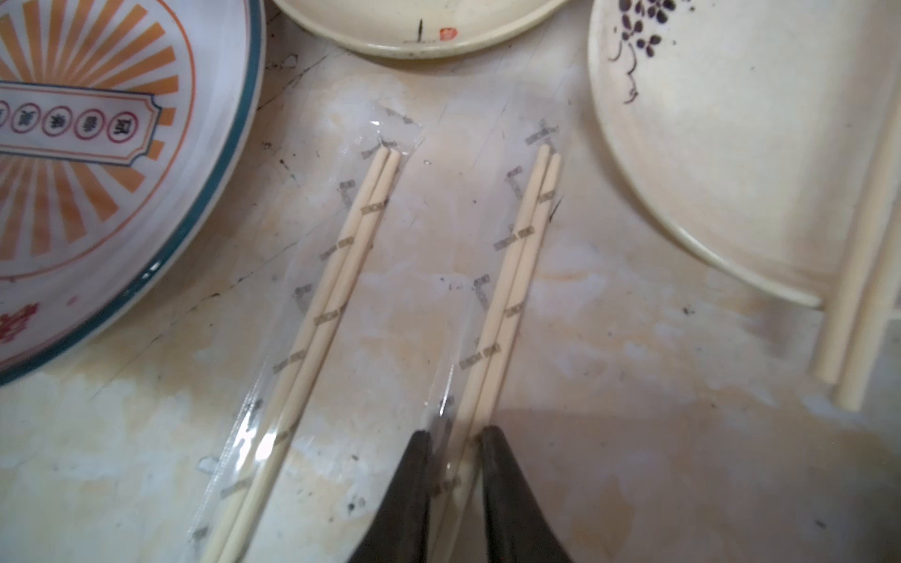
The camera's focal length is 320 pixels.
Along the approach direction, how far is the cream plate at pixel (739, 92) past the fingertips? -> 2.8 inches from the fingertips.
You're looking through the wrist camera. How would you move to aim straight at the cream plate at pixel (739, 92)? -> 4.1 inches right and 3.7 inches up to line up with the cream plate at pixel (739, 92).
